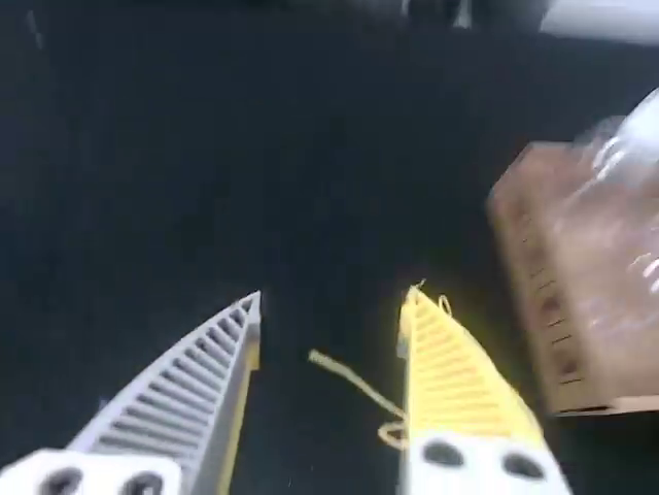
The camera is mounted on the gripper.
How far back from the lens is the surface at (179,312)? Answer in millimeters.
about 272 mm
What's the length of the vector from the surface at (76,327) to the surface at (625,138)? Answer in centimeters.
about 33.2 cm
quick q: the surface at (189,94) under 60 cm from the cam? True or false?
true
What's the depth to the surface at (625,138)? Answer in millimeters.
about 273 mm
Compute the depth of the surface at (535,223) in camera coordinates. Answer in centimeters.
about 27.8 cm
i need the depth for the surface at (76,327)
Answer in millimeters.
about 263 mm
